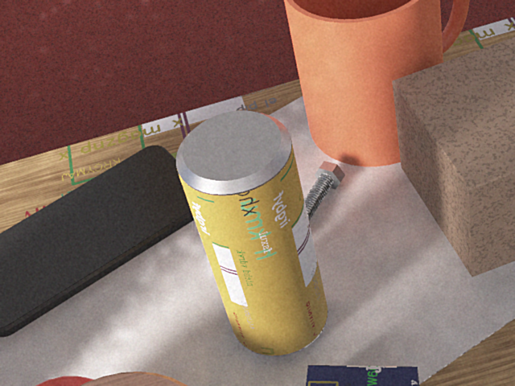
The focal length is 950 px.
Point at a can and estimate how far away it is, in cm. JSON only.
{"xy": [255, 229], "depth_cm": 42.6}
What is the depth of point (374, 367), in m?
0.463
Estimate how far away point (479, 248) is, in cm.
50.0
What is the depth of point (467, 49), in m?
0.647
